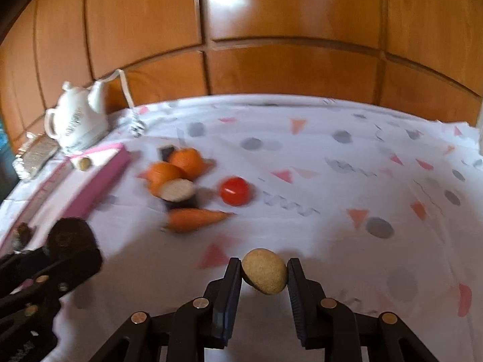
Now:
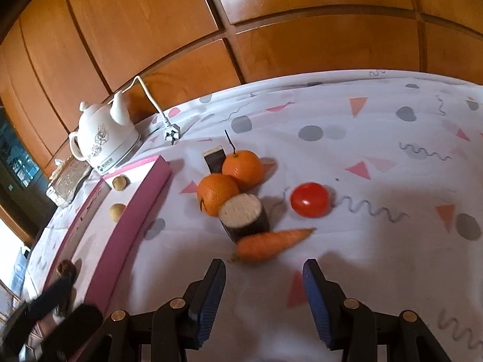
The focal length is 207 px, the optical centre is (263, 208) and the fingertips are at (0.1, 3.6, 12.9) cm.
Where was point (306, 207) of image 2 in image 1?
[230, 195]
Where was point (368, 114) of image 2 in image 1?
[307, 134]
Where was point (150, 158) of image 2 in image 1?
[113, 145]
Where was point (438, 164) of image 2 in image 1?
[361, 179]
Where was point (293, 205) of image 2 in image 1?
[221, 194]
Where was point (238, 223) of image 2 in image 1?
[172, 198]
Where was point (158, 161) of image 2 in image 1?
[120, 149]
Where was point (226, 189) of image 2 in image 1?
[169, 174]
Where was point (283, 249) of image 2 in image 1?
[205, 225]
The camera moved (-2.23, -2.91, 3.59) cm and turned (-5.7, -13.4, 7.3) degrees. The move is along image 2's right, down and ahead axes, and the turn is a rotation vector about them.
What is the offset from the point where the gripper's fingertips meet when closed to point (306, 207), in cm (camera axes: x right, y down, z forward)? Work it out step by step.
Same point in image 1: (230, 195)
Lens distortion: small
Without the rotation = (230, 195) rotated by (5.7, 13.4, -7.3) degrees = (276, 176)
Parallax in y = 176 − 207 = -31 px
Pixels from centre = 176 − 208 = -32 px
Depth = (focal length × move down − pixels from centre × move ahead) ÷ parallax = (207 × (-2.91) − (-32) × 3.59) ÷ (-31) = (-602.37 − (-114.88)) ÷ (-31) = -487.49 ÷ (-31) = 15.7 cm
Right of the camera = (x − centre x) × depth ÷ focal length = (306 − 263) × 15.7 ÷ 207 = 3.3 cm
Down from the camera = (y − centre y) × depth ÷ focal length = (207 − 208) × 15.7 ÷ 207 = -0.1 cm
From the fingertips = (right, down, depth) − fingertips = (3.3, -0.1, 15.7) − (0.1, 3.6, 12.9) = (3.2, -3.7, 2.8) cm
Would closing now pinch that exact spot? no
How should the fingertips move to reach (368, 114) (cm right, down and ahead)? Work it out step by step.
Same point in image 1: (307, 134)
Lens distortion: too large to triangulate
Estimated depth ≈ 22.5 cm
Right of the camera ≈ 13.8 cm
Down from the camera ≈ -12.3 cm
From the fingertips = (right, down, depth) − fingertips = (13.8, -12.3, 22.5) − (0.1, 3.6, 12.9) = (13.7, -15.9, 9.6) cm
Would closing now pinch that exact spot? no
